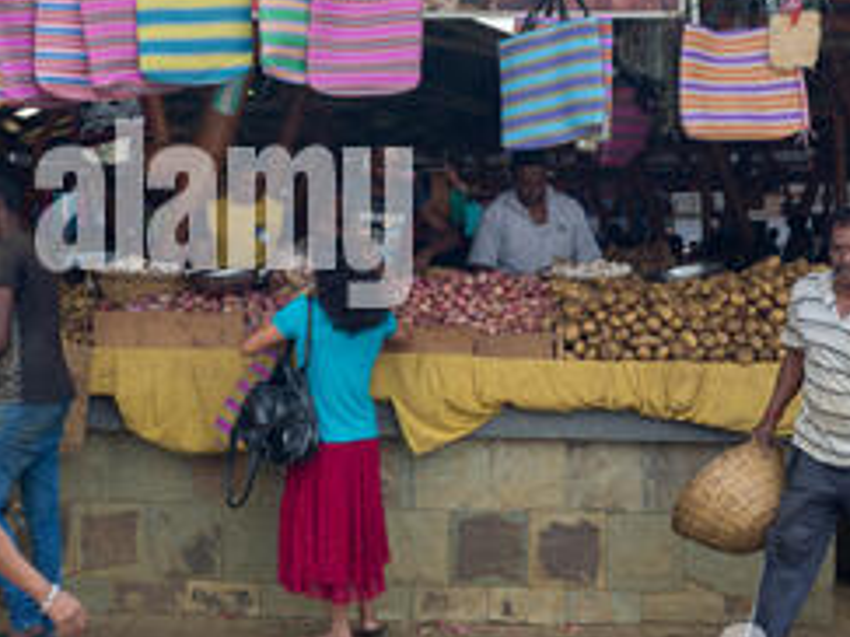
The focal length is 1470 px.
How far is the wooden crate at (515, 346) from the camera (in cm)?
686.3
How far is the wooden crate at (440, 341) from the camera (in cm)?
689.1
